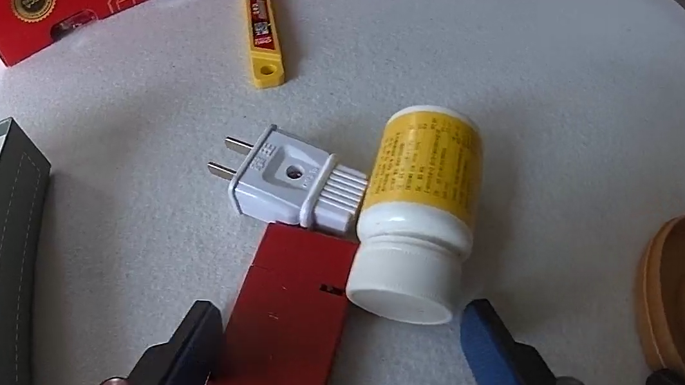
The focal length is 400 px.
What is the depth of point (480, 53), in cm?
18.9
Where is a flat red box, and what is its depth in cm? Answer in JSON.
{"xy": [285, 340], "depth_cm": 10.7}
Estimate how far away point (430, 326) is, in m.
0.119
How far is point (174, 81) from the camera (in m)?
0.180
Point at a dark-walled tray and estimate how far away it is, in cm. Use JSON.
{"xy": [5, 242], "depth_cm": 10.7}
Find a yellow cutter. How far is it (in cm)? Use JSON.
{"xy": [263, 33], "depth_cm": 18.3}
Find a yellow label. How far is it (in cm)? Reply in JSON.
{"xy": [425, 164], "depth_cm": 10.7}
